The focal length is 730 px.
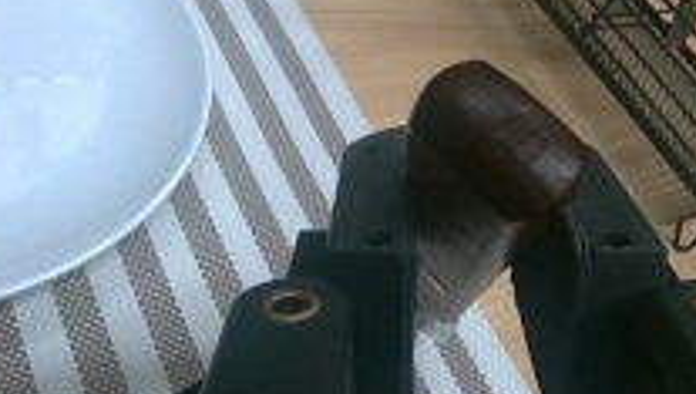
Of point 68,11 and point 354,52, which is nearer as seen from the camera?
point 68,11

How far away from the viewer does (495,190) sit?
0.080 metres

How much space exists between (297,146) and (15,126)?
3.97 inches

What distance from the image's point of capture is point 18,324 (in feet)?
0.718

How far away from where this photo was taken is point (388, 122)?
1.050ft

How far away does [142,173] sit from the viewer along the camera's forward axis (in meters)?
0.247

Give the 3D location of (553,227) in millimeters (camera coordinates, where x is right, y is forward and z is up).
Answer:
(24, 86, -4)

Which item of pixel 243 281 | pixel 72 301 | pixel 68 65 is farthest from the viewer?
pixel 68 65

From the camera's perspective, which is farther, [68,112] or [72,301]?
[68,112]

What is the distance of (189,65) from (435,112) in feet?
0.690

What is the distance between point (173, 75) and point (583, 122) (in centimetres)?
20.7

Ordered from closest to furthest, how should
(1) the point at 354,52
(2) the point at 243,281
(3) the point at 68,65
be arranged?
(2) the point at 243,281 < (3) the point at 68,65 < (1) the point at 354,52

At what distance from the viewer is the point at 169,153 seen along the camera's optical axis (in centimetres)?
25.2

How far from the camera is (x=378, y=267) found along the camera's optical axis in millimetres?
77

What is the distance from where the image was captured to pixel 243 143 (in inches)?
11.25

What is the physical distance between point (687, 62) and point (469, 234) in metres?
0.394

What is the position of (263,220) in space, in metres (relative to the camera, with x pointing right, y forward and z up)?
(-0.030, 0.267, -0.008)

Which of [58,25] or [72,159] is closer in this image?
[72,159]

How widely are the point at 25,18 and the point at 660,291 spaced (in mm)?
270

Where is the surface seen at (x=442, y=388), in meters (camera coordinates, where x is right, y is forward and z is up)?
(0.033, 0.252, -0.066)

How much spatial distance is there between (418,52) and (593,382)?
290 millimetres

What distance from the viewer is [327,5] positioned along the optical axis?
35.3cm

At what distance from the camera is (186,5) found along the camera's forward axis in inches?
11.46
